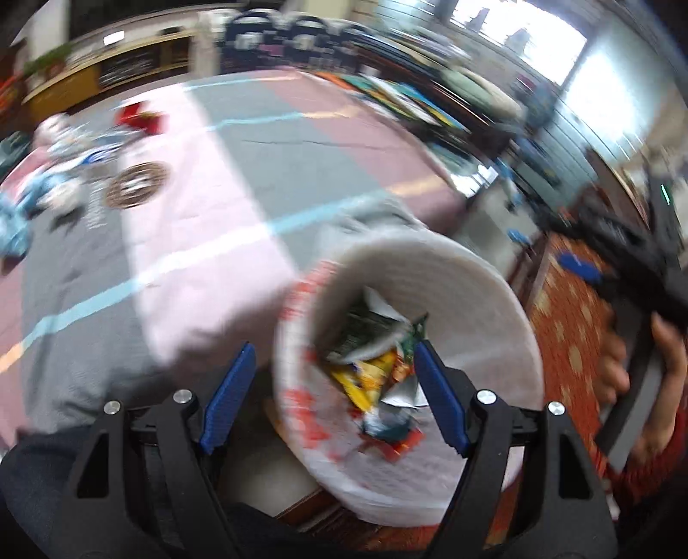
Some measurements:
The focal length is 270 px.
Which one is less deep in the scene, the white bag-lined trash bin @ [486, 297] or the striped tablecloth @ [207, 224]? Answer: The striped tablecloth, by the look of it.
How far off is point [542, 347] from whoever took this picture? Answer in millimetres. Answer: Around 379 millimetres.
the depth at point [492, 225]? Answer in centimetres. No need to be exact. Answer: Roughly 124 centimetres.
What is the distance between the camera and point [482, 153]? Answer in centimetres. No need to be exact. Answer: Close to 53 centimetres.
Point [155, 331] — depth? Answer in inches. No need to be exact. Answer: Estimated at 6 inches.
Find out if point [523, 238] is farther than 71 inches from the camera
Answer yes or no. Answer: no
